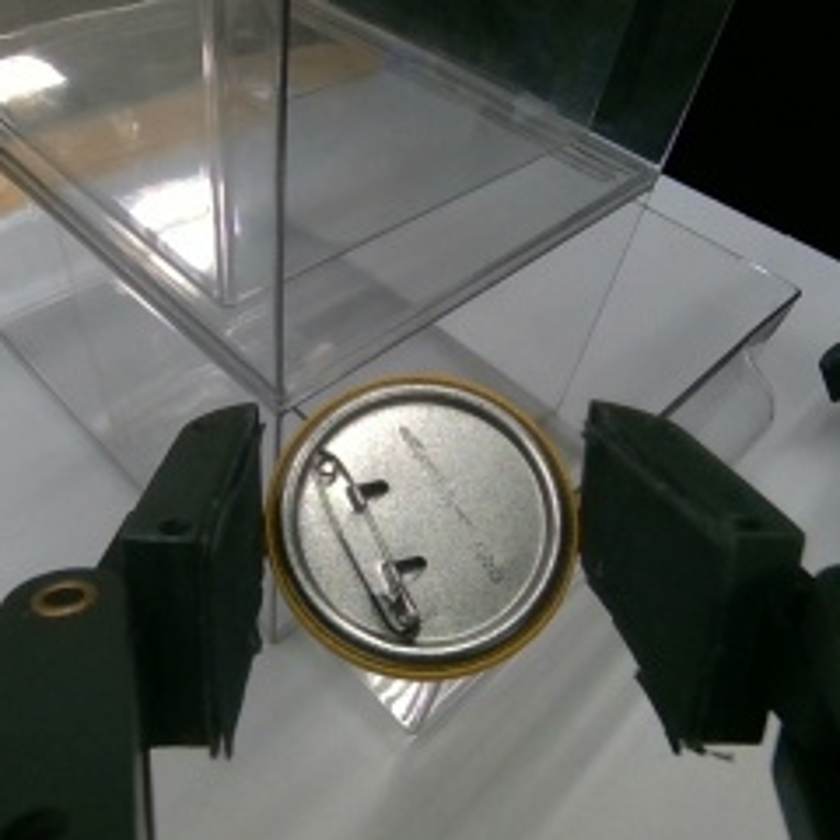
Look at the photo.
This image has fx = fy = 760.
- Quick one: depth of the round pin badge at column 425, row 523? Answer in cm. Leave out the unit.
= 9.1
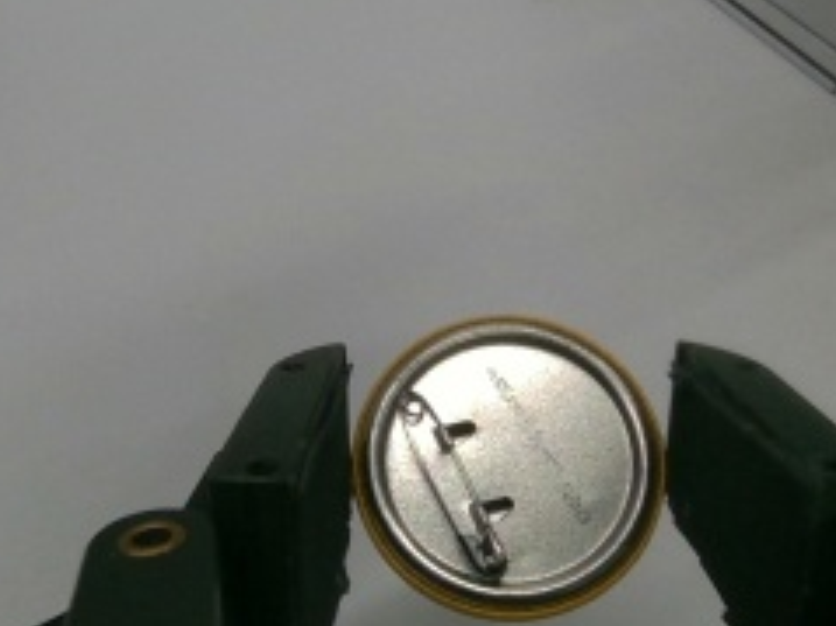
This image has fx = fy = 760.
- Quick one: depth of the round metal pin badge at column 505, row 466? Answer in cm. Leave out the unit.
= 9.0
